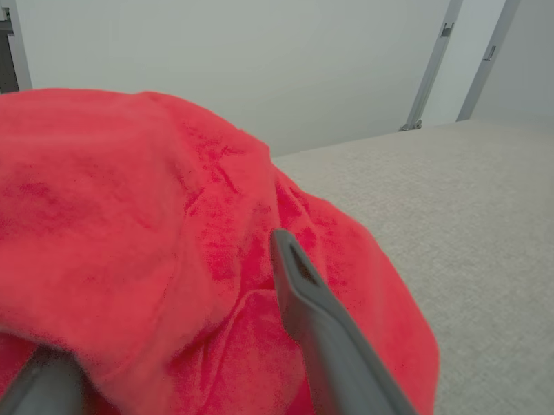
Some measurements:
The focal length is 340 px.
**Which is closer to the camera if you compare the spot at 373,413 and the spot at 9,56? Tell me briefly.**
Should be the spot at 373,413.

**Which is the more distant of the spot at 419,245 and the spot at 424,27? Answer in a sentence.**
The spot at 424,27 is the more distant one.

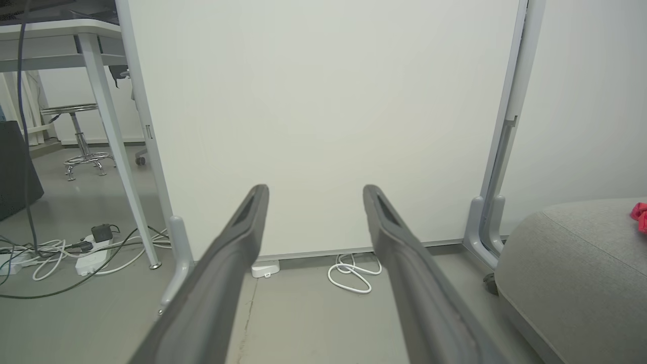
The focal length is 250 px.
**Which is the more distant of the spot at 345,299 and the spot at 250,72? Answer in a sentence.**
The spot at 345,299 is the more distant one.

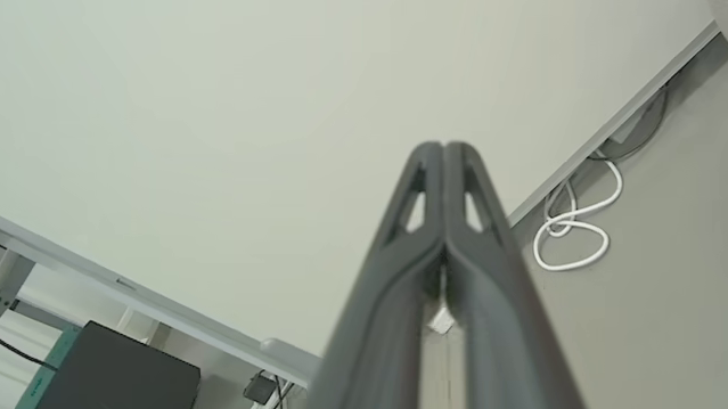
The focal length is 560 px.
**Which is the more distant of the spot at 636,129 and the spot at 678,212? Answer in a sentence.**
The spot at 636,129 is the more distant one.

